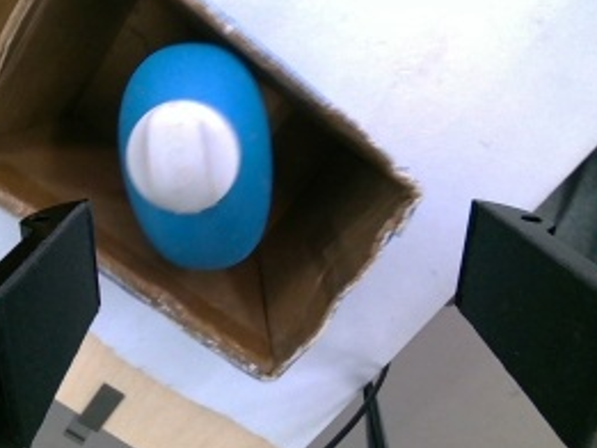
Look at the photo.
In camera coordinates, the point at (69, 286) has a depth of 0.087 m.
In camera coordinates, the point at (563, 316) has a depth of 0.080 m.
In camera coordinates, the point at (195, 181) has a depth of 0.138 m.
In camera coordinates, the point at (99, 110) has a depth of 0.306 m.
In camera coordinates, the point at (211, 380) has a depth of 0.382 m.
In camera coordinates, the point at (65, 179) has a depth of 0.203 m.
